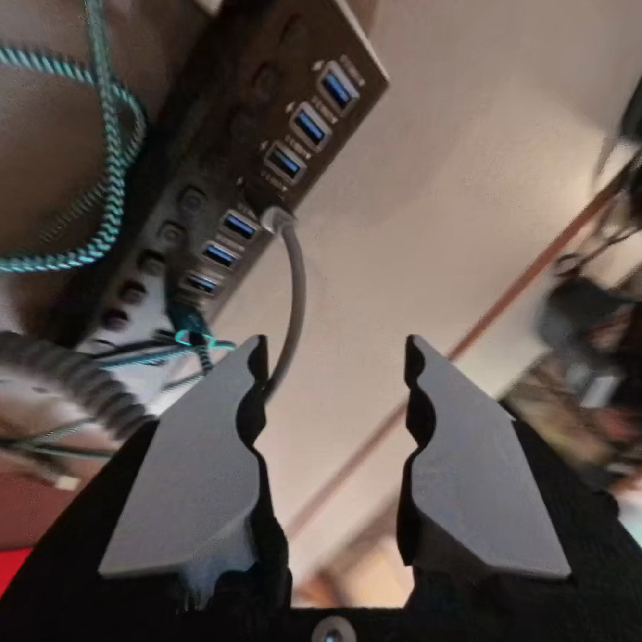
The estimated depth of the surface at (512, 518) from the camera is 0.064 m.
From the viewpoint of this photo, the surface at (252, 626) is 0.047 m away.
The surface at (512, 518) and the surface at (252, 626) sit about 0.047 m from each other.
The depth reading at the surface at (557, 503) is 0.066 m.
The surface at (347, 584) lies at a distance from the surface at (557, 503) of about 5.588 m.
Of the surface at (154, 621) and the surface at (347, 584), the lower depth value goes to the surface at (154, 621).
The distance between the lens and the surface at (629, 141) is 0.238 m.
